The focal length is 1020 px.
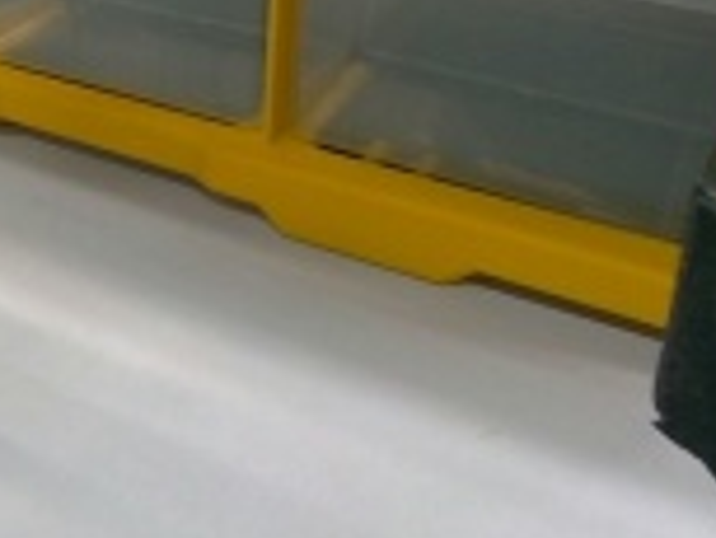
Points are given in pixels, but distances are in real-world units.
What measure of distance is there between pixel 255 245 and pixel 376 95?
0.055 metres

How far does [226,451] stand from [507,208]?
0.101m

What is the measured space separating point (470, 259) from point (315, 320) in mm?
44

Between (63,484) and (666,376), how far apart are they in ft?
0.491

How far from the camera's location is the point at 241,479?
226 millimetres

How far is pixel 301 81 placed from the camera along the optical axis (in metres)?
0.290

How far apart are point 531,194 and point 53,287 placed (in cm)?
12.9

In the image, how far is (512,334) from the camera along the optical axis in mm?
275

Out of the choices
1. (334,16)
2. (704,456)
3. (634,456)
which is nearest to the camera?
(704,456)

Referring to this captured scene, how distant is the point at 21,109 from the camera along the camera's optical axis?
12.76 inches

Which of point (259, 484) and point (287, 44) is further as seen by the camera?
point (287, 44)

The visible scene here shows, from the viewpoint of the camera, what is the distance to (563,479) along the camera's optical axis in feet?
0.779

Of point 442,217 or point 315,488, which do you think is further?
point 442,217

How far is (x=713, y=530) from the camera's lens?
0.757 ft

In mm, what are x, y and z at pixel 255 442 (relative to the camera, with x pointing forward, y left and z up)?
(236, 24, -39)

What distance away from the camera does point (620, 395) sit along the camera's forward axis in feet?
0.855

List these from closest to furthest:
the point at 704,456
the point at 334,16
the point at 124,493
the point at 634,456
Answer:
the point at 704,456 → the point at 124,493 → the point at 634,456 → the point at 334,16

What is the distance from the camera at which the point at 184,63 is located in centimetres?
30.4

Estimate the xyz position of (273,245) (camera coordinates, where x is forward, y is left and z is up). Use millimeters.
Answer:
(297, 25, 7)

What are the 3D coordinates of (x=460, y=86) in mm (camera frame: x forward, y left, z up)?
(275, -26, 48)

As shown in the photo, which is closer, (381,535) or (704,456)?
(704,456)

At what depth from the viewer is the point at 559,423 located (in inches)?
9.88

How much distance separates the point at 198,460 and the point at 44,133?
16.0 cm
